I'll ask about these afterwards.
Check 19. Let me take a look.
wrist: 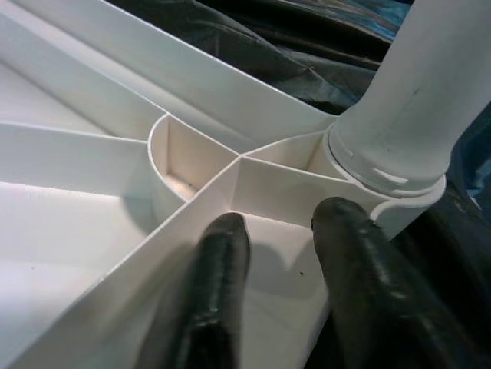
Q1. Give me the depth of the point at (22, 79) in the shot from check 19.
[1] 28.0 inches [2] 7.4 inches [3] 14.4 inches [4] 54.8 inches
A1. 2

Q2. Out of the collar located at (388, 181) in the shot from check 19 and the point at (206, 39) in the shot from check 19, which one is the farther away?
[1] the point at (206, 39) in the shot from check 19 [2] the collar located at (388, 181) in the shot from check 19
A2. 1

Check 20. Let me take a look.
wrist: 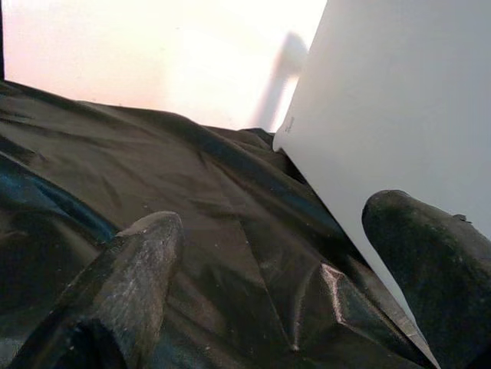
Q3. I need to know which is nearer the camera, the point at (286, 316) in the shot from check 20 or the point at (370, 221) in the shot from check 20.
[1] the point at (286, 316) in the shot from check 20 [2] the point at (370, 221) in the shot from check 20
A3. 2

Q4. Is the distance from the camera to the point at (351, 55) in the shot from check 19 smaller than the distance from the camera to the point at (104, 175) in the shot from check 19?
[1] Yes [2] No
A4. 2

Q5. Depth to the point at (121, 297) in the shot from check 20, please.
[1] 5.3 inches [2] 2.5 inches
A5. 2

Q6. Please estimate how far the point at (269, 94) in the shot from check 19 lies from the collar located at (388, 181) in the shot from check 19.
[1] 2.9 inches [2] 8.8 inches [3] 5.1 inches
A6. 1

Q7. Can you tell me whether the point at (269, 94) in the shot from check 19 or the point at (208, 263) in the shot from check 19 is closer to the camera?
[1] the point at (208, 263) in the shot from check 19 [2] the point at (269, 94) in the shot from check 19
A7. 1

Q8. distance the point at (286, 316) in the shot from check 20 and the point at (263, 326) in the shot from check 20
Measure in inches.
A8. 0.7 inches

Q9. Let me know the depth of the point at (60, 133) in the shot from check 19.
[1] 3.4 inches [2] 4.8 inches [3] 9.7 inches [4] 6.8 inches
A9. 2

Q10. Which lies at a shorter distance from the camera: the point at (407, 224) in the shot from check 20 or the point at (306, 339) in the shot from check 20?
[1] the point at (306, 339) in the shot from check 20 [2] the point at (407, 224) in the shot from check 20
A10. 2

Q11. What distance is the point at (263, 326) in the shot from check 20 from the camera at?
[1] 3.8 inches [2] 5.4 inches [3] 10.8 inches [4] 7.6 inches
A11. 4

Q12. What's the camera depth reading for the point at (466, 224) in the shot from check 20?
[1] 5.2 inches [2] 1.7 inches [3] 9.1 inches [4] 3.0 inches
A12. 4

